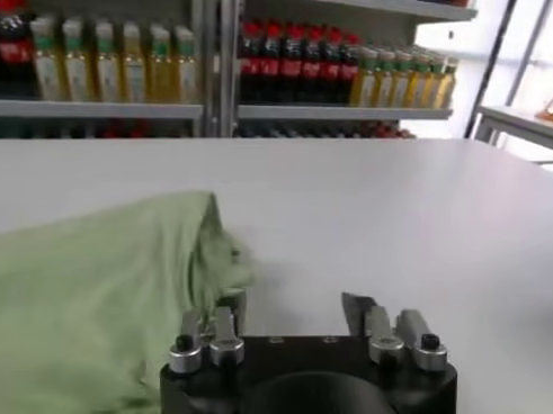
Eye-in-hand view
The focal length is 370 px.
Of the point at (308, 20) and the point at (163, 78), which sits deeper in the scene? the point at (308, 20)
what is distance of the point at (290, 116) to the camera
Roughly is fine. 1220 millimeters
what is distance of the point at (367, 268) to the camera
Roughly is fine. 354 millimeters
Let me know the depth of the point at (56, 27). Roughly is fine. 959 millimeters
